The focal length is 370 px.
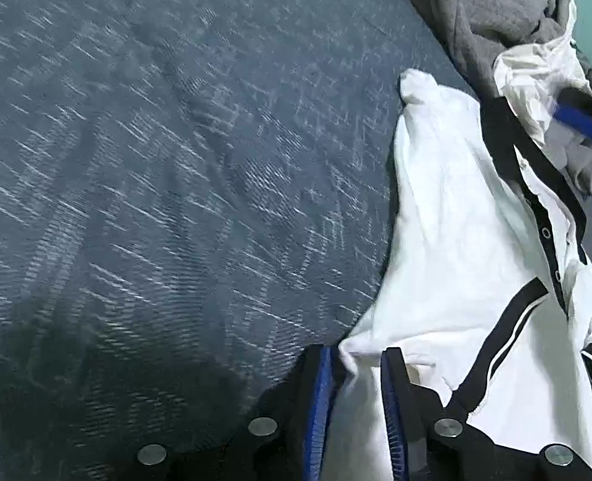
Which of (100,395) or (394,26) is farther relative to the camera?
(394,26)

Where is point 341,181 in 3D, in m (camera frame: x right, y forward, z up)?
(0.021, 0.171, 0.028)

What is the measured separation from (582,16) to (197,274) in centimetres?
121.9

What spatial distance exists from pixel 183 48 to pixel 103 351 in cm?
13.6

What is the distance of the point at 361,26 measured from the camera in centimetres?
26.8

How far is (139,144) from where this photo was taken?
0.12m

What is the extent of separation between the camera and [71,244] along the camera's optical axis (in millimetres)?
93

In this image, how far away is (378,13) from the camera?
307 millimetres

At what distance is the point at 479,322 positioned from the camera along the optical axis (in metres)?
0.17

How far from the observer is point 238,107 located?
156 mm

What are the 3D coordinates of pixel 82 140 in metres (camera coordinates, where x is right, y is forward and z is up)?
(-0.073, 0.107, 0.034)

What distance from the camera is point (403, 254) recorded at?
0.17 metres

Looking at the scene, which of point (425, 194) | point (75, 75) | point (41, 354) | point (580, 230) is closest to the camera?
point (41, 354)

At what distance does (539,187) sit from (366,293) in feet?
1.11

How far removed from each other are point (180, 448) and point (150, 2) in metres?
0.20

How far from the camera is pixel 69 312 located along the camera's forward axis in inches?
3.40

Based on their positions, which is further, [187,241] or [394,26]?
[394,26]

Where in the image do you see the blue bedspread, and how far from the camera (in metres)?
[113,120], 0.117 metres
